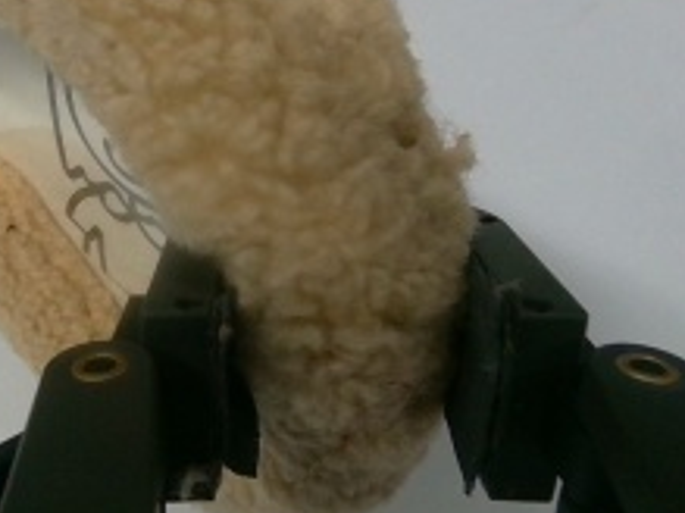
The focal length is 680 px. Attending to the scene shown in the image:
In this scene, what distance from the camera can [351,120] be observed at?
3.11 inches

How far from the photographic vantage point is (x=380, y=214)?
0.267 feet

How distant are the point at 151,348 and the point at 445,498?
103 millimetres

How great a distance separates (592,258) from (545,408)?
4.53 inches

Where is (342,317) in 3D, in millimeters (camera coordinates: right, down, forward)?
(0, 7, 83)

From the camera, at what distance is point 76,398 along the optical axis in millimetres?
64

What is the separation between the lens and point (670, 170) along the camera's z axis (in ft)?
0.653

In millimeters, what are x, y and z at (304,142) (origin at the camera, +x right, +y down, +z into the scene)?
(-5, -13, 78)

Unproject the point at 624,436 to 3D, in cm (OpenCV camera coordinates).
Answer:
(2.5, 1.6, 6.5)

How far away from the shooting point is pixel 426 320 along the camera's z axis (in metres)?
0.087

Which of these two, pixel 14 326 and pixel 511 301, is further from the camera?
pixel 14 326

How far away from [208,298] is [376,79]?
3.2 centimetres

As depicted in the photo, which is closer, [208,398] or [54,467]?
[54,467]

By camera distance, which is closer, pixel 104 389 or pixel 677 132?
pixel 104 389

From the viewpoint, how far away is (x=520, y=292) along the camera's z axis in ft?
0.263

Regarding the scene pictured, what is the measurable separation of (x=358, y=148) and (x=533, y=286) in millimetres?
26

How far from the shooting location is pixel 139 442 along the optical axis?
60 millimetres

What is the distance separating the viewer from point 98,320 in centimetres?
14.4

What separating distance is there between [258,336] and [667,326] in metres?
0.129

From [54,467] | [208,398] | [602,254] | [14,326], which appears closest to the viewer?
[54,467]

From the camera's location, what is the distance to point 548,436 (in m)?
0.081

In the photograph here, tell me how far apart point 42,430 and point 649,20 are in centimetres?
22.6

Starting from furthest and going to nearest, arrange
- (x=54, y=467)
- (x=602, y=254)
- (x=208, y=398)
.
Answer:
(x=602, y=254) > (x=208, y=398) > (x=54, y=467)
